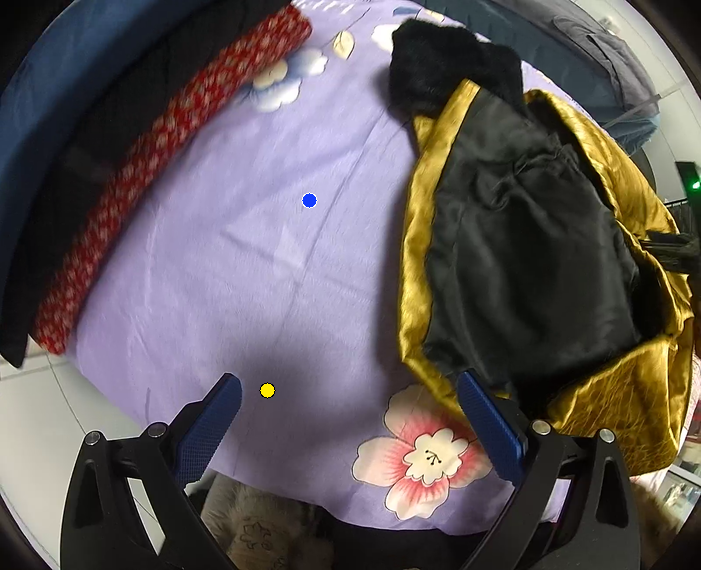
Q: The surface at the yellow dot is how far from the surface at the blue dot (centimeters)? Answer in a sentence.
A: The straight-line distance between the surface at the blue dot and the surface at the yellow dot is 17 centimeters.
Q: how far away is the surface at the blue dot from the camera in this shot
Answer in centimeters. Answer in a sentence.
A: The surface at the blue dot has a depth from the camera of 22 centimeters.
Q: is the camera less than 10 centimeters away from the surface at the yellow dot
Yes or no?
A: no
